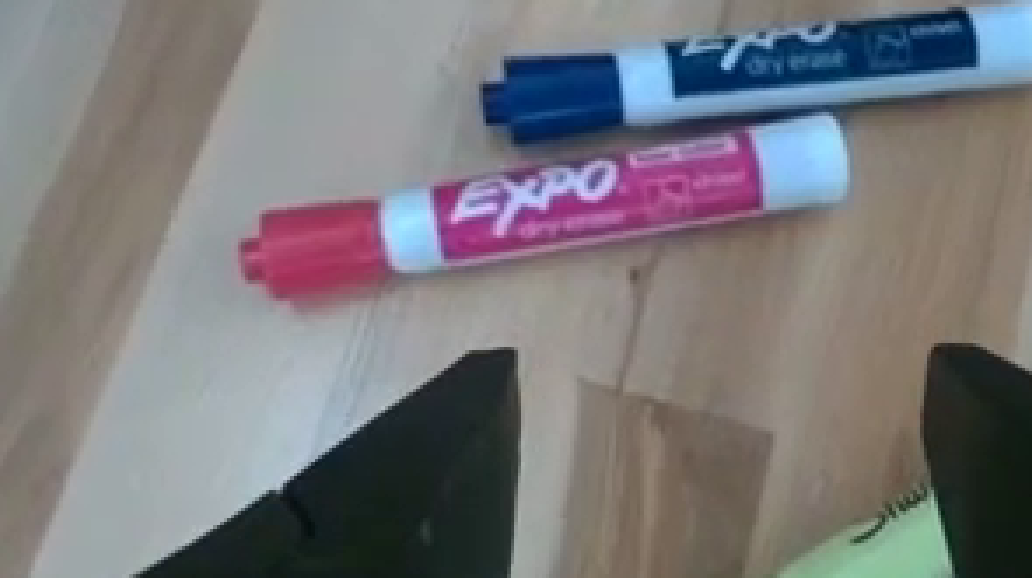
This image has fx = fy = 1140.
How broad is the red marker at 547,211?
roughly 0.017 meters
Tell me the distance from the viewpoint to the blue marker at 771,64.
0.232 meters, roughly.
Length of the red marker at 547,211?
Looks like 0.122 meters.
